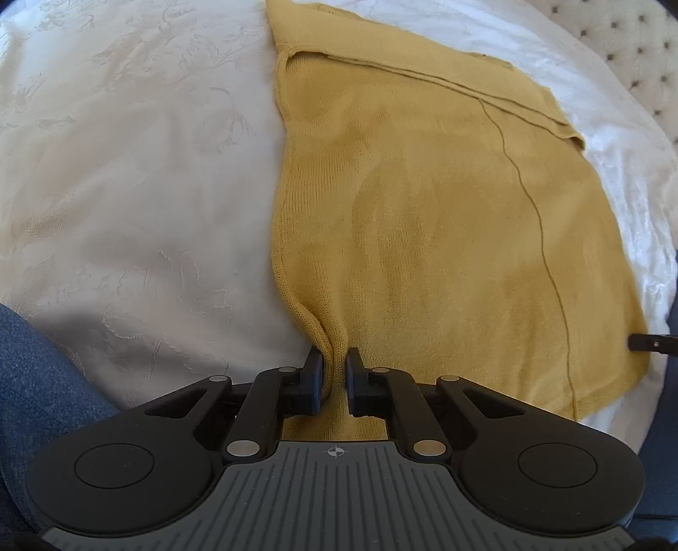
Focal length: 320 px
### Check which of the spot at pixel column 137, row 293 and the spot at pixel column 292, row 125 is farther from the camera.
the spot at pixel column 292, row 125

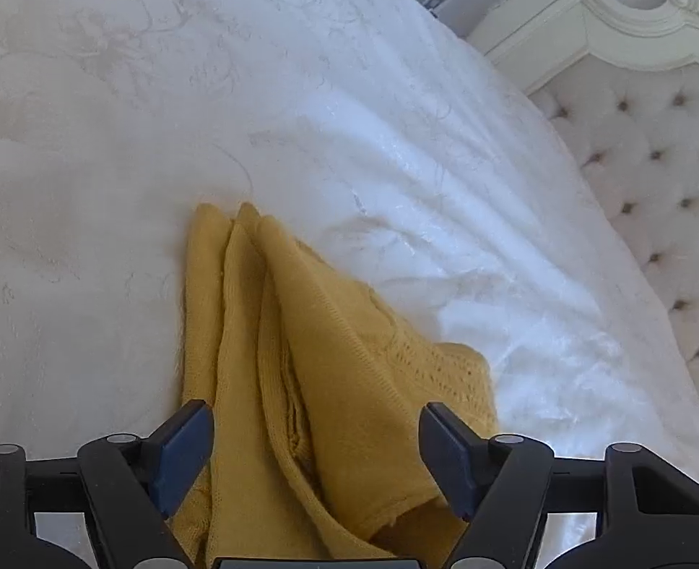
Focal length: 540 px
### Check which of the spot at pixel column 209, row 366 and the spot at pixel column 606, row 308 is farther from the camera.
the spot at pixel column 606, row 308

